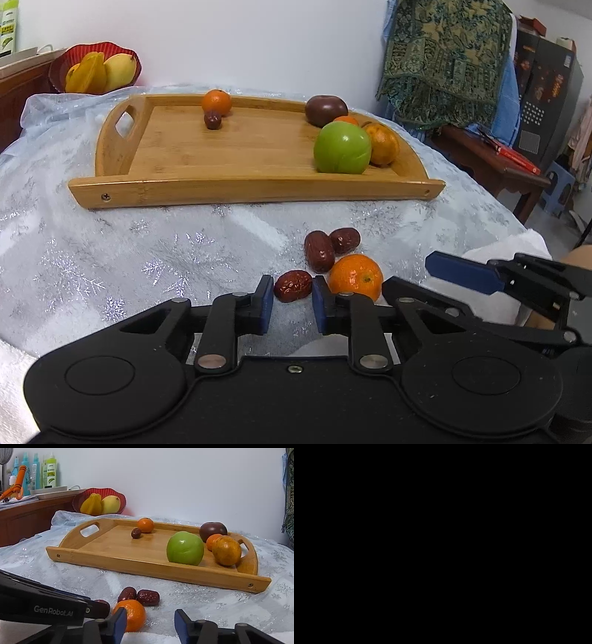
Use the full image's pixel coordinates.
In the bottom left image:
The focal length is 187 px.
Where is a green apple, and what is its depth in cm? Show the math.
Position in the image: (185, 549)
Edge pixels: (167, 545), (204, 550)
Size in the image = √((204 - 167)² + (550 - 545)²) = 37 px
Real size ≈ 5.6 cm
Depth = focal length · real size / size in the image = 187 · 5.6 / 37 = 28.3 cm
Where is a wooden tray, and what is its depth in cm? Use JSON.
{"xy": [126, 567], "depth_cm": 28.4}
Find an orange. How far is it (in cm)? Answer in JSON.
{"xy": [132, 615], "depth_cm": 18.6}
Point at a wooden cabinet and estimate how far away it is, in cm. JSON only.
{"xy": [13, 525], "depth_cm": 45.0}
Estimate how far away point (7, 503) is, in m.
0.466
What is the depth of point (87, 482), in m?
0.834
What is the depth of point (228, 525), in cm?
75.5
